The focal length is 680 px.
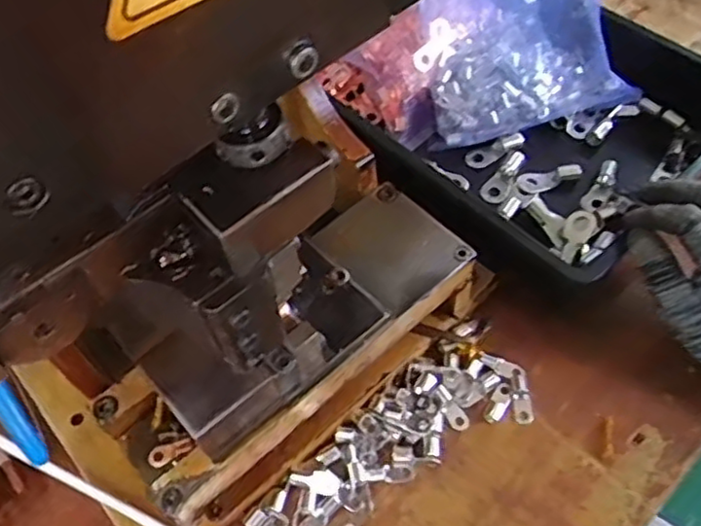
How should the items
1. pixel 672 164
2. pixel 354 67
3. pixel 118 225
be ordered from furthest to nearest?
pixel 354 67 > pixel 672 164 > pixel 118 225

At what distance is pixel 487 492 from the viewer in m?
0.44

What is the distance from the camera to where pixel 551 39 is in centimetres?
57.7

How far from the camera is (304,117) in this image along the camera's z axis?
0.48 m

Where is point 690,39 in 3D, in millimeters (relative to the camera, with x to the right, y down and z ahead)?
(332, -218, 659)

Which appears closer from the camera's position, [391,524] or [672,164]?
[391,524]

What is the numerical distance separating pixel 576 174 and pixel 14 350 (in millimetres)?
437

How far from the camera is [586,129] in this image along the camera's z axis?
600 millimetres

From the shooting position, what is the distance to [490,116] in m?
0.57

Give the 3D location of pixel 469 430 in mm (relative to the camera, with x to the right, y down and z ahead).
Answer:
(81, 114, 460)

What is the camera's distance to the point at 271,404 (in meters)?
0.38

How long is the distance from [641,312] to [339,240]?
0.731 ft

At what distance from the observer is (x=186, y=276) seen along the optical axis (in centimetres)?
27.3

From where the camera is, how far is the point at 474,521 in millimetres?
427

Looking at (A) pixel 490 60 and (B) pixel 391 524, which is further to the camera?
(A) pixel 490 60

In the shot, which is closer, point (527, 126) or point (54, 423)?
point (54, 423)

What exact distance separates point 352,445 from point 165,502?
0.13 metres

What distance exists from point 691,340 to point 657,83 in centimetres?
32.2

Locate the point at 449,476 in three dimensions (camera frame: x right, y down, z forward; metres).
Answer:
(0.065, 0.140, 0.444)

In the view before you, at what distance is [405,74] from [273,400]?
1.076 feet

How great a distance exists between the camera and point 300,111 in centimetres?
47.5

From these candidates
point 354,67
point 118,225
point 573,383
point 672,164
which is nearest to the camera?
point 118,225

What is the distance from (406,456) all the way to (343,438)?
0.04 meters
